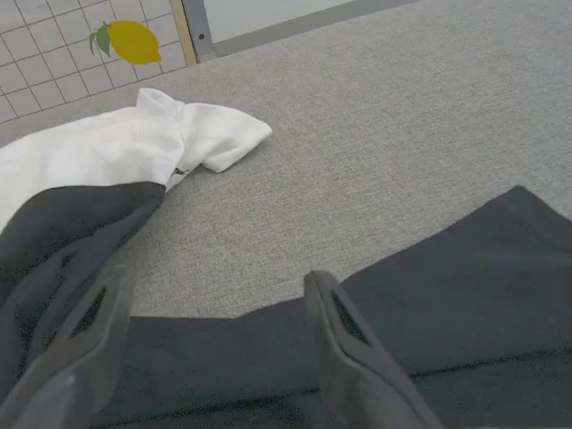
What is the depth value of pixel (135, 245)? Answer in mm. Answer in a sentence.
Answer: Pixel (135, 245) is at a depth of 212 mm.
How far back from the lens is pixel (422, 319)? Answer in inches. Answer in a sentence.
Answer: Pixel (422, 319) has a depth from the camera of 6.6 in.
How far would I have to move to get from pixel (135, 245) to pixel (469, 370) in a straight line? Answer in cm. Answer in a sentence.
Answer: The distance from pixel (135, 245) to pixel (469, 370) is 14.8 cm.
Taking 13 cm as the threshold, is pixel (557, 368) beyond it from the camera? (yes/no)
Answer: yes
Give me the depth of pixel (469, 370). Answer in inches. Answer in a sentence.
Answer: The z-distance from the camera to pixel (469, 370) is 6.3 in.
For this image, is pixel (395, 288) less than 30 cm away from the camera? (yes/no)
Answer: yes
